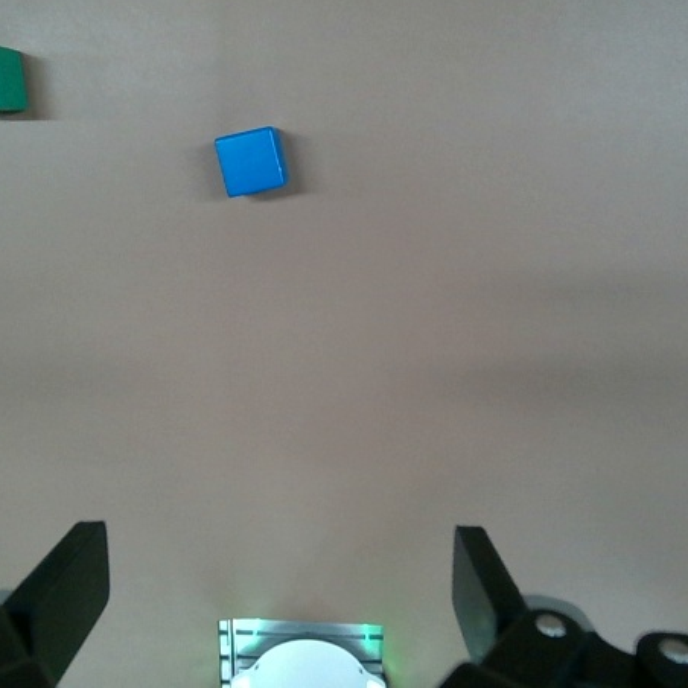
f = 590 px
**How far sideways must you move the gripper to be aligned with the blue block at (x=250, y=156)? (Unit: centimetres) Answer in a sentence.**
Laterally, the blue block at (x=250, y=156) lies away from the gripper tips by 4.9 cm to the left.

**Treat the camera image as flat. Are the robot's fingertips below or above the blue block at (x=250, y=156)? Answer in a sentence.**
In the camera image, the robot's fingertips are below the blue block at (x=250, y=156).

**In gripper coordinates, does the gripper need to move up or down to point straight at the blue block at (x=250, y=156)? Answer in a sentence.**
To aim directly at the blue block at (x=250, y=156), the end effector must shift, in its own frame, up.

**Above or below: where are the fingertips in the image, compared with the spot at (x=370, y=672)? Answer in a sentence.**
The fingertips appear above the spot at (x=370, y=672) in the image.

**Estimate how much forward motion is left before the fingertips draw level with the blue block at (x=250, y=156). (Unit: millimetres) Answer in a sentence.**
To be level with the blue block at (x=250, y=156), the gripper must still advance 348 mm.

